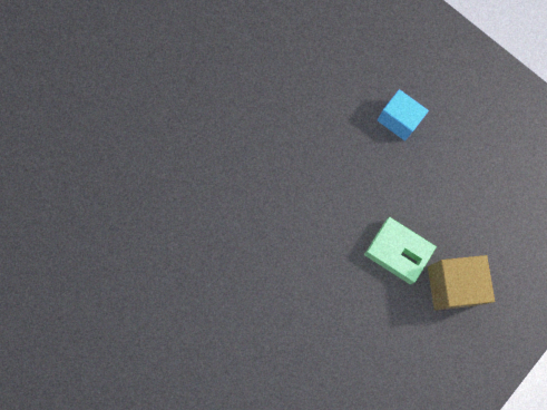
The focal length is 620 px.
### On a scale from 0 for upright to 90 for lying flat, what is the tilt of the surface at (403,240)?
~90°

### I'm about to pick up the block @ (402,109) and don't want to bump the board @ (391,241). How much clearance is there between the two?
~0.10 m

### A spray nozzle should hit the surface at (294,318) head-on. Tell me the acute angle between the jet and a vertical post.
~0°

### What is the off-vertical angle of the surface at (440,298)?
~0°

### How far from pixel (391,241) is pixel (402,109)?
~0.15 m

